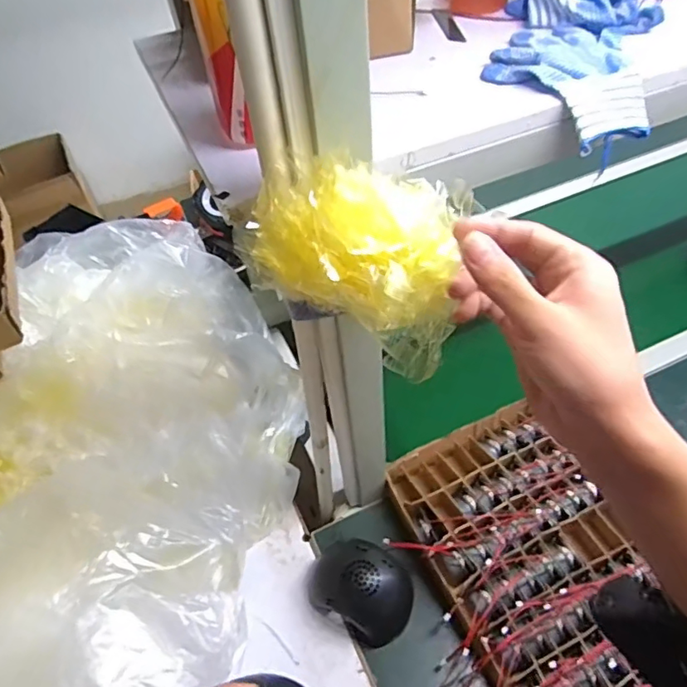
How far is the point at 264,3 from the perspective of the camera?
288 millimetres

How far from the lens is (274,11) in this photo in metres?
0.29

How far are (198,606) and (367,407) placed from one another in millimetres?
255

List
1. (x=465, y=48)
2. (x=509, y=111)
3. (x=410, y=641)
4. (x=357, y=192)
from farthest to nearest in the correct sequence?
(x=410, y=641)
(x=465, y=48)
(x=509, y=111)
(x=357, y=192)

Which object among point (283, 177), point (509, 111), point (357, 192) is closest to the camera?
point (357, 192)

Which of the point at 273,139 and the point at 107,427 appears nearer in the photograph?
the point at 273,139

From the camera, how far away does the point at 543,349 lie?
0.25 m

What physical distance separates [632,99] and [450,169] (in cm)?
17.2

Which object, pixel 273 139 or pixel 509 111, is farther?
pixel 509 111

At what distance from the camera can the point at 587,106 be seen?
45.7 centimetres

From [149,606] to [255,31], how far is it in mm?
475

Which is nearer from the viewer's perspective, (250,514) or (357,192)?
(357,192)

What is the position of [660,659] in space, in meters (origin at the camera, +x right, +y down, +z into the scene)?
(0.177, 0.176, 0.303)

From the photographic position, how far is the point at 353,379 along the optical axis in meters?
0.54

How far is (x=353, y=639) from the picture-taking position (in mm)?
656

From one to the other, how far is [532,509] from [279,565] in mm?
337

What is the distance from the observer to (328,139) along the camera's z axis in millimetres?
340

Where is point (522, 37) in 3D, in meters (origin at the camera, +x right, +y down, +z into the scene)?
(0.177, -0.302, 0.536)

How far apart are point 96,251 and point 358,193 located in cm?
82.5

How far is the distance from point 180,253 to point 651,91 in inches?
27.74

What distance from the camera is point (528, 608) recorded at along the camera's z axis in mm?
626

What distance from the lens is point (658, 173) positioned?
4.184 ft

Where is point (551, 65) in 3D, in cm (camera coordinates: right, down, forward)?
(18.6, -24.9, 48.5)
